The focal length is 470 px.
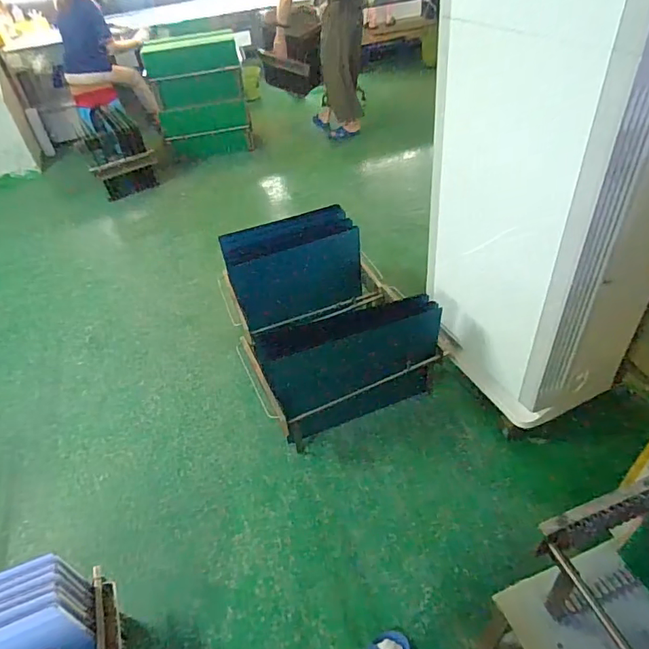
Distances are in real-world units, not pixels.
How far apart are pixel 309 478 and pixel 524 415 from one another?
2.549 feet

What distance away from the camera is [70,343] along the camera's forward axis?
2.35 meters

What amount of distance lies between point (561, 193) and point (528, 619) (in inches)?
35.86

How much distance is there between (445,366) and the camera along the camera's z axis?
70.69 inches

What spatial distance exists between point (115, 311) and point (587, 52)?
92.59 inches

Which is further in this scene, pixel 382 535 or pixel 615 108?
pixel 382 535

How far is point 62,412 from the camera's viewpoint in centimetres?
198.1

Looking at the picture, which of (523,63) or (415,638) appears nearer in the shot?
(523,63)

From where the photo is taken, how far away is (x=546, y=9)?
1010 mm

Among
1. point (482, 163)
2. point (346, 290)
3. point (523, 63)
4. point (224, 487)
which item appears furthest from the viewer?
point (346, 290)

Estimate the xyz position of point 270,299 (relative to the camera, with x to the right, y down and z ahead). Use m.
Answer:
(-0.244, -0.115, 2.144)

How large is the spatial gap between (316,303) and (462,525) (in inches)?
42.13

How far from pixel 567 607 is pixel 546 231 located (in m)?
0.87

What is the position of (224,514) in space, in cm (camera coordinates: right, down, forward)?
(-33.0, 62.8, 156.4)

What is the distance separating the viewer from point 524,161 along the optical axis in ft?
4.04

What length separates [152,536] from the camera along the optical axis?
1.53 m

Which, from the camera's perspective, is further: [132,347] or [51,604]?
[132,347]

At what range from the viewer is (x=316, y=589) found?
136.4 cm

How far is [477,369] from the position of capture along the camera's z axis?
1.79 m

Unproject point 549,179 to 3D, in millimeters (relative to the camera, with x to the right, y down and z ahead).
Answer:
(555, -357, 1169)

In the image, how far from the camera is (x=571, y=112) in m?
1.04

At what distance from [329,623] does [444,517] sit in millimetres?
497

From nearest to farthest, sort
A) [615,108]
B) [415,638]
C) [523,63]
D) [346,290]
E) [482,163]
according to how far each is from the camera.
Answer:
[615,108]
[523,63]
[415,638]
[482,163]
[346,290]
